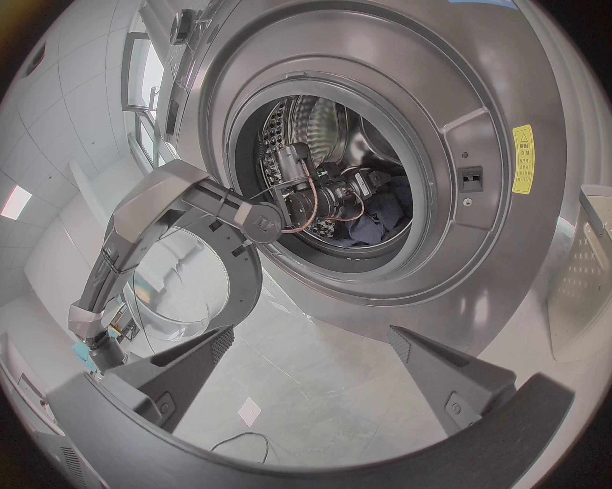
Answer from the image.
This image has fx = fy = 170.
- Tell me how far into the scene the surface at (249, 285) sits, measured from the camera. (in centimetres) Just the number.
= 39.5
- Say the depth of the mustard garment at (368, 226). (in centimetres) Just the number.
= mustard garment not found
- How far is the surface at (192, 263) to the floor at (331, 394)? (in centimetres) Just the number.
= 51.6
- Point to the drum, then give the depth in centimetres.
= (318, 124), 40.1 cm
